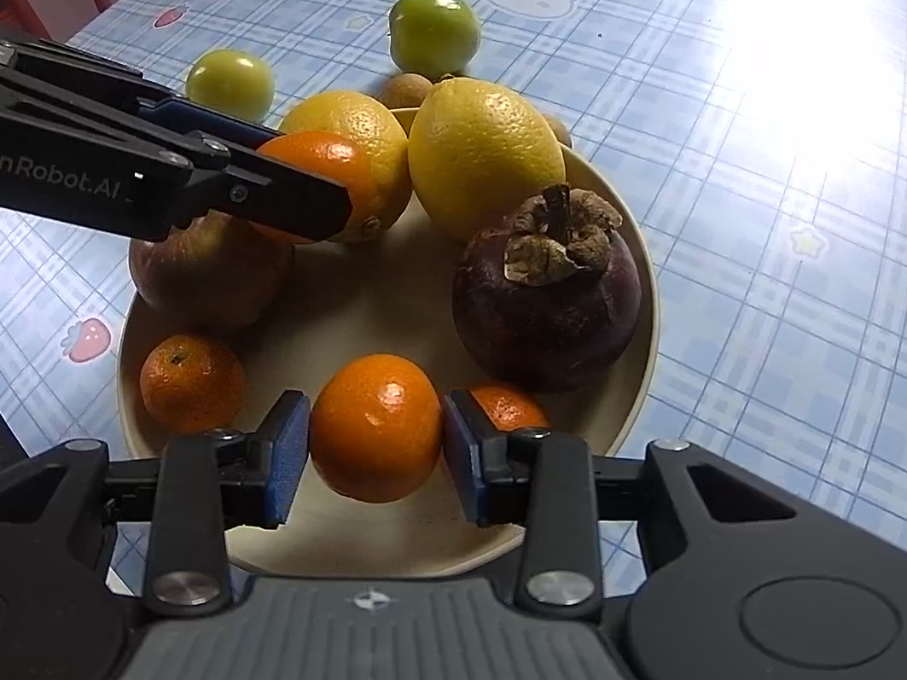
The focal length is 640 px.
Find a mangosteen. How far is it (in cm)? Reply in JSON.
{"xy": [544, 283], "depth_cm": 17.4}
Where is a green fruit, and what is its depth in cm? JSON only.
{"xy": [435, 29], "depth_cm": 30.6}
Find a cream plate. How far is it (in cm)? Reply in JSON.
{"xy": [350, 303], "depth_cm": 25.2}
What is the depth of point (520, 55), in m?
0.33
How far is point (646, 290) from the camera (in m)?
0.20
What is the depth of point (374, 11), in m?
0.40
